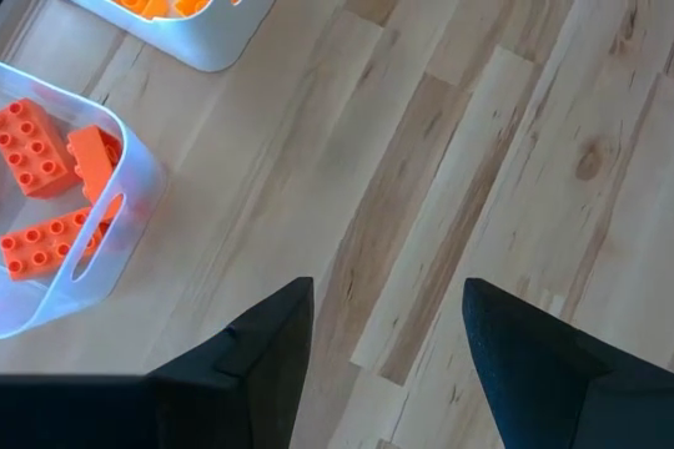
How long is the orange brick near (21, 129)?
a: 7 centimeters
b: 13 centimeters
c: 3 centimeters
a
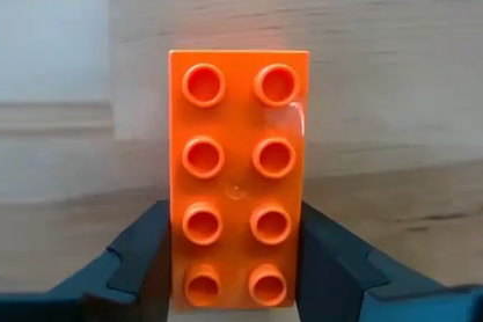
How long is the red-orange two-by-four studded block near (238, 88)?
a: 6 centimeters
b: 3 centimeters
a
